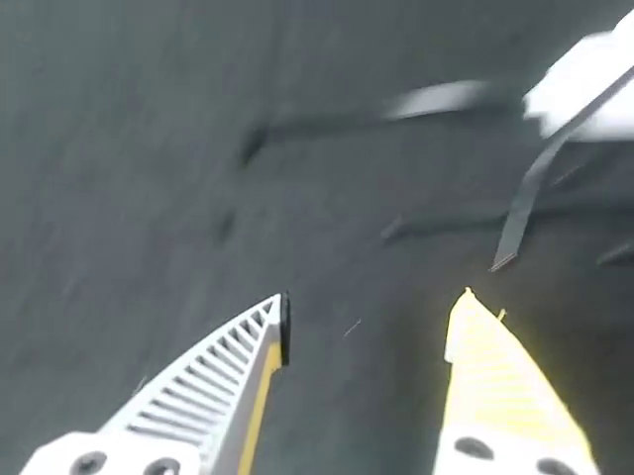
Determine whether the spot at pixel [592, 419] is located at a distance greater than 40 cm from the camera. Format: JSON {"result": false}
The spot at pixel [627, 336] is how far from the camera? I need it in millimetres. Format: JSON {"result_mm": 165}
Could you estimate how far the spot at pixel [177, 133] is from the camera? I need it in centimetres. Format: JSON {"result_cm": 24}
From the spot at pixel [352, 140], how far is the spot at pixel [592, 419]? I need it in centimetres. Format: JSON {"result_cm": 15}
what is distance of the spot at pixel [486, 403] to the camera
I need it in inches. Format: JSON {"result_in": 3}
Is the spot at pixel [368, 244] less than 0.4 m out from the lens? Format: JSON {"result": true}
